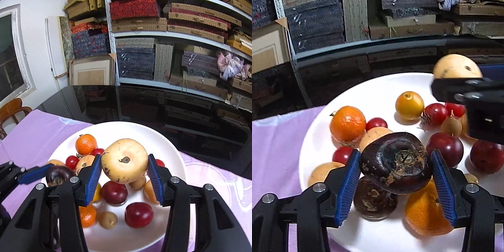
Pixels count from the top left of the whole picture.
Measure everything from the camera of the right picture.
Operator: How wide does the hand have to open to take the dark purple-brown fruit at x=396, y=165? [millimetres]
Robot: 43 mm.
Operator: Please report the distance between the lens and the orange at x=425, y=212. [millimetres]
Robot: 117 mm.
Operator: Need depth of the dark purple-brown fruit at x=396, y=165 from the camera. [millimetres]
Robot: 106 mm.
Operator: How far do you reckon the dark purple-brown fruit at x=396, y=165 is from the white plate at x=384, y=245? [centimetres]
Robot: 7.9 cm.
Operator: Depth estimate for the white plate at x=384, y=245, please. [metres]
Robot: 0.116 m.
